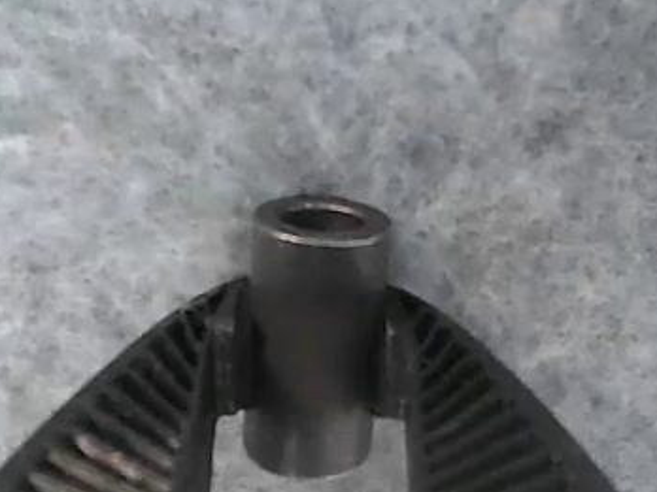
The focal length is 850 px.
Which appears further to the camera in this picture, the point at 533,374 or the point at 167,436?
the point at 533,374

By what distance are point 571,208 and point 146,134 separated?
0.06m

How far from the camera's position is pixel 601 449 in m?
0.13

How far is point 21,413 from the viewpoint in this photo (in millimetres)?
128

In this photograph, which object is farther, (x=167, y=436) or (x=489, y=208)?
(x=489, y=208)

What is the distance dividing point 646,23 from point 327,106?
43mm

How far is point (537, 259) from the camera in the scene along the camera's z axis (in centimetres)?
11.9

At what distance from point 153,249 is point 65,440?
32 mm

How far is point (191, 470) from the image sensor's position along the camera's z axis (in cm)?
9.3

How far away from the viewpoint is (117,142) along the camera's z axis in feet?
0.37

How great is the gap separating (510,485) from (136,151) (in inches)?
2.46

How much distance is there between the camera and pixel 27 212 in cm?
11.6

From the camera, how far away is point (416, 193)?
11.5 cm

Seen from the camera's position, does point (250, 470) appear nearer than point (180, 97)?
No

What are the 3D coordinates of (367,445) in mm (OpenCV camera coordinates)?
(5, 28, 121)

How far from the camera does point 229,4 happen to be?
106 millimetres

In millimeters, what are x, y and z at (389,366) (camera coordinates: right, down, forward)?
(8, 16, 112)

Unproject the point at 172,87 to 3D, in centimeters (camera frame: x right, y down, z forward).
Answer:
(-2.0, -2.1, 11.0)

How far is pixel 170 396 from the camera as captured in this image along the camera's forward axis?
4.01 inches

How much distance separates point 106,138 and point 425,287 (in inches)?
1.88
